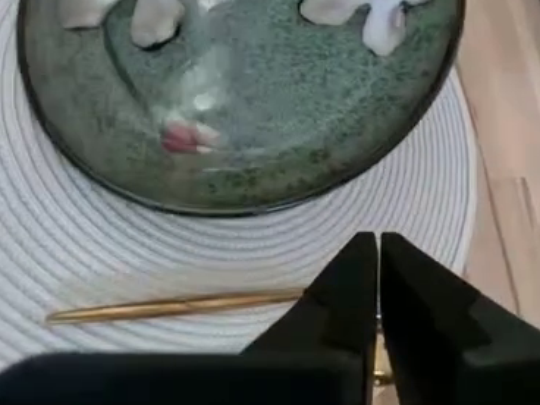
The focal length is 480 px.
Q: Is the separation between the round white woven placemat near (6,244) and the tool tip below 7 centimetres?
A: no
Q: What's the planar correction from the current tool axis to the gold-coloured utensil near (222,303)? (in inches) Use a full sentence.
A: The alignment correction needed for the gold-coloured utensil near (222,303) in the gripper's frame is 2.7 inches to the left and 3.5 inches down.
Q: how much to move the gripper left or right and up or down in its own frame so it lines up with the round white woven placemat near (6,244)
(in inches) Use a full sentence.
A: The sideways and vertical offset from the gripper's axis to the round white woven placemat near (6,244) is 6.0 inches to the left and 1.7 inches down.
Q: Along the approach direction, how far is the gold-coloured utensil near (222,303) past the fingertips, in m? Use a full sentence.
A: The forward offset of the gold-coloured utensil near (222,303) from the gripper's fingertips along the tool axis is 0.107 metres.
